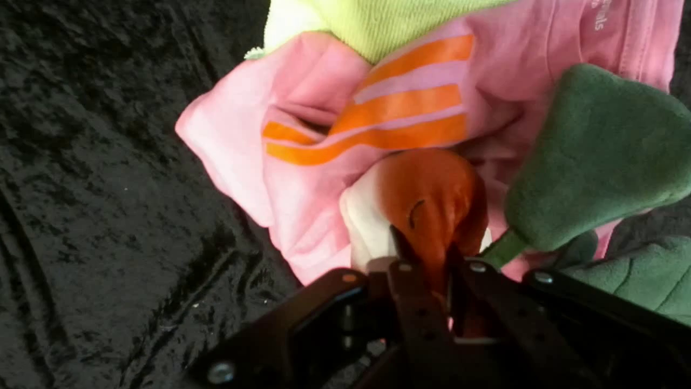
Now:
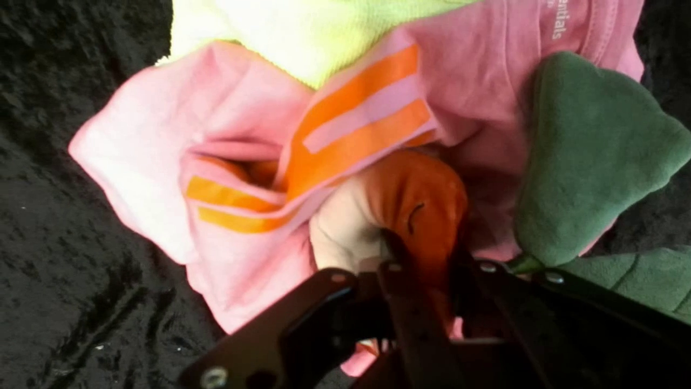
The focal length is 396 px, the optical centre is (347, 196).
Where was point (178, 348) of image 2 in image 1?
[265, 300]
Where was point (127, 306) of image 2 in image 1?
[221, 267]
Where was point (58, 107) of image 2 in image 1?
[153, 98]
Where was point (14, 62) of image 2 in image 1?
[113, 62]
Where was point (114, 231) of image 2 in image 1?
[207, 204]
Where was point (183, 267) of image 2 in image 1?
[267, 229]
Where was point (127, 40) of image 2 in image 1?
[214, 33]
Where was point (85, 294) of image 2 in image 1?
[182, 261]
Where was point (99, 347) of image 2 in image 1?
[195, 305]
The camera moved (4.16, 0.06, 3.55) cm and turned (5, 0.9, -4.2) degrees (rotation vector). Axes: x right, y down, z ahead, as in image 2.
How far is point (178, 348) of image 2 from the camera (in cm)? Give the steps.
Same point in image 1: (265, 300)
Lens distortion: small
With the camera's turn undone = (265, 300) rotated by (-5, -0.9, 4.2) degrees = (247, 332)
Shift in x = 247 − 178 = 69 px
Pixels from centre = 247 − 347 = -100 px
Depth = (focal length × move right − pixels from centre × move ahead) / shift = (396 × 4.16 − (-100) × 3.55) / 69 = (1647.36 − (-355)) / 69 = 2002.36 / 69 = 29.0 cm
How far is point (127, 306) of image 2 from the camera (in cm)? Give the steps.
Same point in image 1: (221, 267)
Lens distortion: small
With the camera's turn undone = (221, 267) rotated by (-5, -0.9, 4.2) degrees = (205, 294)
Shift in x = 205 − 127 = 78 px
Pixels from centre = 205 − 347 = -142 px
Depth = (focal length × move right − pixels from centre × move ahead) / shift = (396 × 4.16 − (-142) × 3.55) / 78 = (1647.36 − (-504.1)) / 78 = 2151.46 / 78 = 27.6 cm
